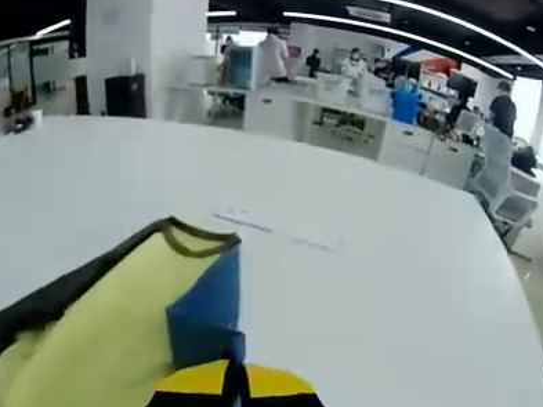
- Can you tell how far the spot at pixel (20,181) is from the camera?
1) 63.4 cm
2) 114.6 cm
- 1)
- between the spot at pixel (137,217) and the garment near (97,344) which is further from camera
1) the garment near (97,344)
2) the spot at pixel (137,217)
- 2)
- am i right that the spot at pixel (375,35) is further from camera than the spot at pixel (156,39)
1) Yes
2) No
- 1)
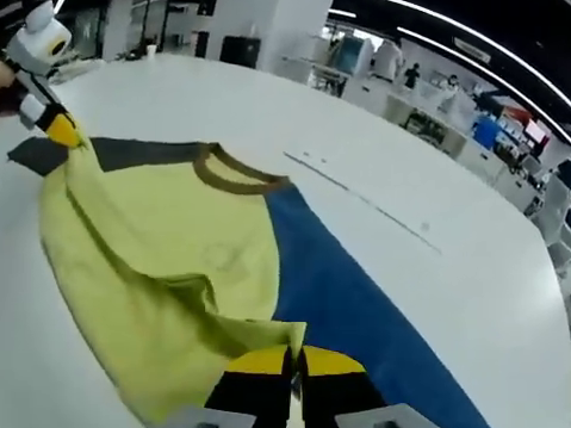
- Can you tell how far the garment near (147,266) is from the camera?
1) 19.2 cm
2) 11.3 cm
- 1)
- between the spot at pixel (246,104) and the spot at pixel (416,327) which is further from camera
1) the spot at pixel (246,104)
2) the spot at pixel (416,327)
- 1)
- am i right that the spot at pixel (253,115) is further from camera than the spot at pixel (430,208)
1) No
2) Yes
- 2)
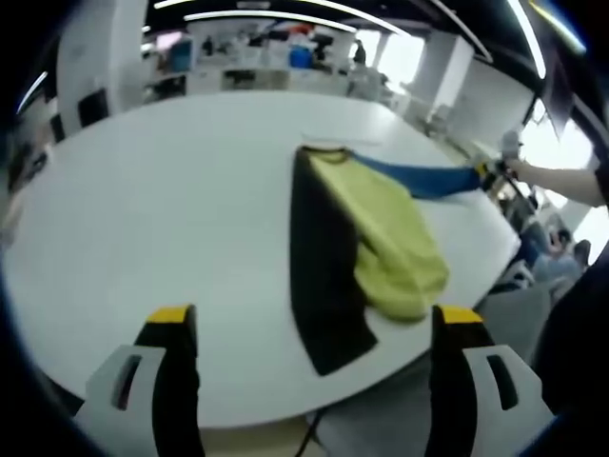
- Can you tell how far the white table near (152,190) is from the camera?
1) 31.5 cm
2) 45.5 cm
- 1)
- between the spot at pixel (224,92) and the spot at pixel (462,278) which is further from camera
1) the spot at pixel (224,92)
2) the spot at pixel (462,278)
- 1)
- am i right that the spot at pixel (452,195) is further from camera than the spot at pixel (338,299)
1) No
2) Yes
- 2)
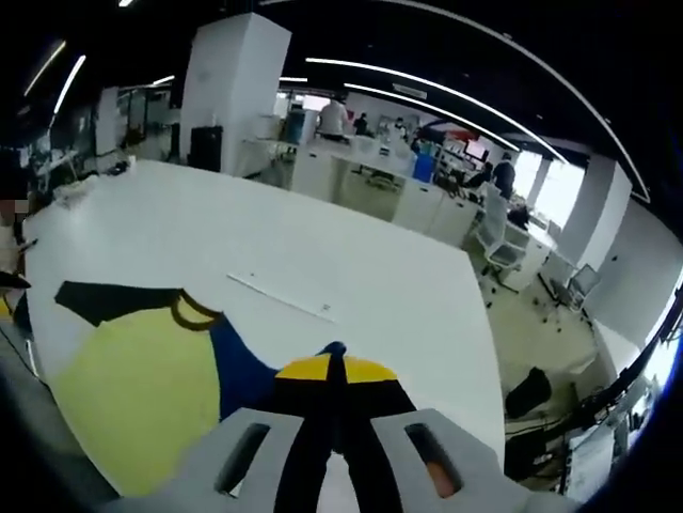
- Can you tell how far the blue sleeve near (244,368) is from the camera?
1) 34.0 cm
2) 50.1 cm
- 1)
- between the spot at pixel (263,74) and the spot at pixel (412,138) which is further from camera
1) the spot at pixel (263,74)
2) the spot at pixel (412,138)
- 2)
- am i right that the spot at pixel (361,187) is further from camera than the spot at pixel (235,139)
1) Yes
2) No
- 1)
